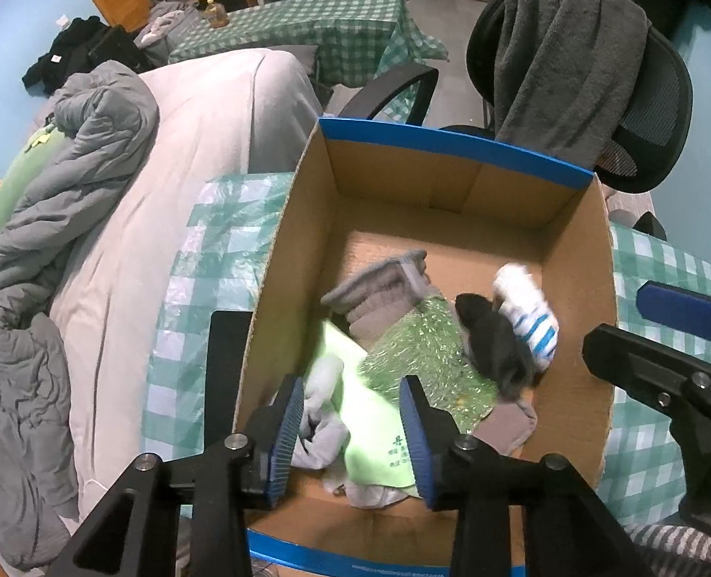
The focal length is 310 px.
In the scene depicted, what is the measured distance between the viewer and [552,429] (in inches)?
7.51

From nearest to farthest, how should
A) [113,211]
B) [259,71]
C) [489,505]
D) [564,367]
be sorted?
[489,505], [564,367], [113,211], [259,71]

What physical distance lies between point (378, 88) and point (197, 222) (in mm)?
362

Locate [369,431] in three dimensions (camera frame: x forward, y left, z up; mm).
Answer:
(198, -10, -98)

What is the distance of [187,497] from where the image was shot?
0.060m

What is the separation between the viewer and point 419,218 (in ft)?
0.960

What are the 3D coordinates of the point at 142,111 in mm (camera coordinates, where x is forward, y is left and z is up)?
(642, 618, 533)

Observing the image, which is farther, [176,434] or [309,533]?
[176,434]

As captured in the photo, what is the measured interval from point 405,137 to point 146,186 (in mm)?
762

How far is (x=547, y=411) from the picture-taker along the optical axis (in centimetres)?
20.7

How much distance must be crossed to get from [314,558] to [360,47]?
1.513 metres

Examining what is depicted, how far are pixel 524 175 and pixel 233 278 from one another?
27.9 centimetres

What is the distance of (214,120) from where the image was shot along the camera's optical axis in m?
0.693

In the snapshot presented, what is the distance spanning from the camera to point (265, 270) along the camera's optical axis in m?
0.175

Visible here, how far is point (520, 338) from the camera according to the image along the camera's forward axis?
0.212 m

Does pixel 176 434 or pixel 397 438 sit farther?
pixel 176 434

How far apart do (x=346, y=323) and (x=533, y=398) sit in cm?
18.4

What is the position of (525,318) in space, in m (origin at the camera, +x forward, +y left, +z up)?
(0.216, -0.133, -0.022)

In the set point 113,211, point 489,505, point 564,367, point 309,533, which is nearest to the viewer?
point 489,505

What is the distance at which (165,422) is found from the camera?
0.249 meters

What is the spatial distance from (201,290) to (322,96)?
4.154 ft

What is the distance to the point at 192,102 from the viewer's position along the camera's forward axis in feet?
2.394

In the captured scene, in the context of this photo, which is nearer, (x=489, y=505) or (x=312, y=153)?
(x=489, y=505)
